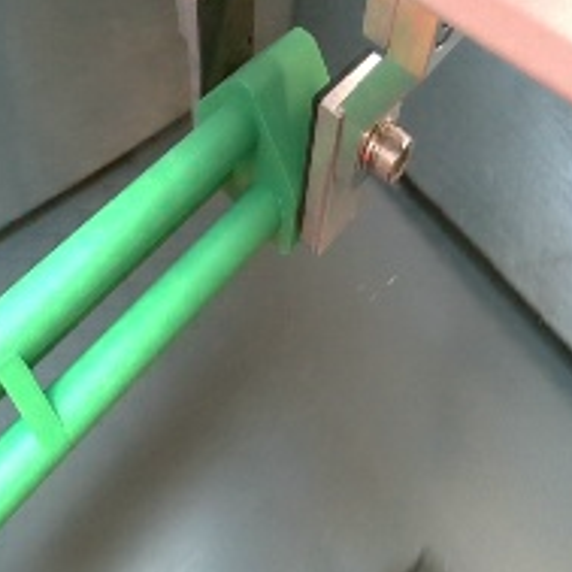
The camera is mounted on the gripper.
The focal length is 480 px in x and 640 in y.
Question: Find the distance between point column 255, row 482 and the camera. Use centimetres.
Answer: 20.3 centimetres

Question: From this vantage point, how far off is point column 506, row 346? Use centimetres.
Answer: 24.7 centimetres

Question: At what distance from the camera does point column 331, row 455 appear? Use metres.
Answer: 0.212 metres

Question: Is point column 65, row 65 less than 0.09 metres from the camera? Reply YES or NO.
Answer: NO

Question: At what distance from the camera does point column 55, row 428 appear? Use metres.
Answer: 0.097 metres

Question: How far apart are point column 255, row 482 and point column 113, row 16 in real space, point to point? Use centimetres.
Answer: 19.2 centimetres

